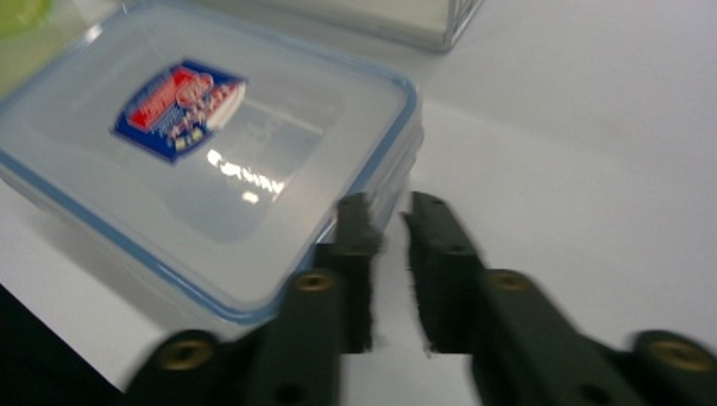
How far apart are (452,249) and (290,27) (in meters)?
0.269

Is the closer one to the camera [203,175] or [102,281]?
[203,175]

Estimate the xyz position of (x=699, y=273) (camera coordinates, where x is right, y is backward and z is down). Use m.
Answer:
(0.155, -0.165, 0.031)

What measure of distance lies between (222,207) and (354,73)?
0.079 m

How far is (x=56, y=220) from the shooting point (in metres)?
0.228

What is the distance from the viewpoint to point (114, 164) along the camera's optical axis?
0.149 m

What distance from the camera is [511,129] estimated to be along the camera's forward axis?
0.710 feet

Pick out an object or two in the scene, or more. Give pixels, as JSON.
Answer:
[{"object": "clear box", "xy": [210, 153]}]

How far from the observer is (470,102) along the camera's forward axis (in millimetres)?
230

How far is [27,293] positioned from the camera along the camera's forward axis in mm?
207

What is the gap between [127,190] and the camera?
14.2 cm

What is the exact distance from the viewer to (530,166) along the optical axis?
20.3 cm

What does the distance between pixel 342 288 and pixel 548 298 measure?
0.038m

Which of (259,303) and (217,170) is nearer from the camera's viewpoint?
(259,303)

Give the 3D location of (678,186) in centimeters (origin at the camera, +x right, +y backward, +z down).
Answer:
(16.4, -18.6, -0.9)

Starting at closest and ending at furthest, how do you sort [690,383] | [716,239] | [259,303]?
1. [690,383]
2. [259,303]
3. [716,239]

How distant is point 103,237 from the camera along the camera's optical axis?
0.134 meters

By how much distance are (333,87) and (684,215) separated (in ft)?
0.590
